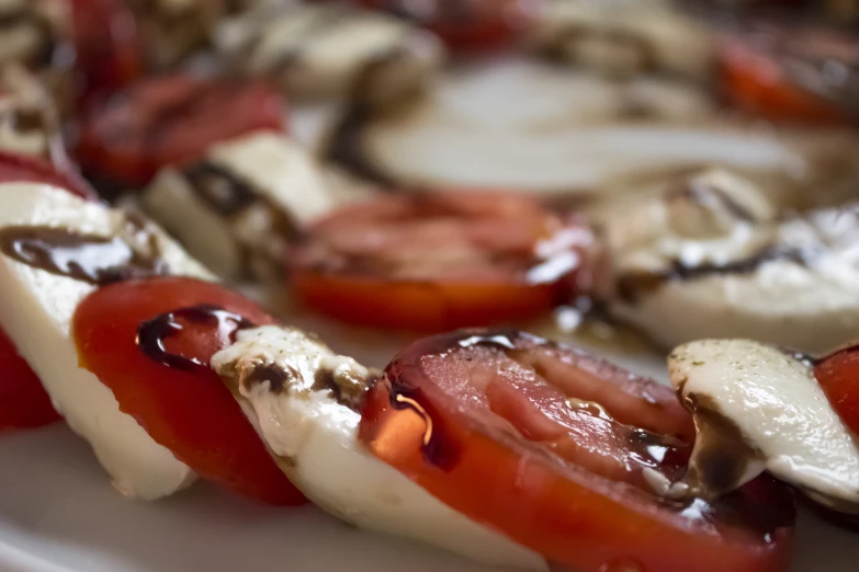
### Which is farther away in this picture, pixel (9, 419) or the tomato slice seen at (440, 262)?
The tomato slice seen at (440, 262)

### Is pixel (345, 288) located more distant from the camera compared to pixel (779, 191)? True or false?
False

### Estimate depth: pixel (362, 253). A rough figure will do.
9 in

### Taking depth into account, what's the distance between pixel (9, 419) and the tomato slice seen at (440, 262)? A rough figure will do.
3 in

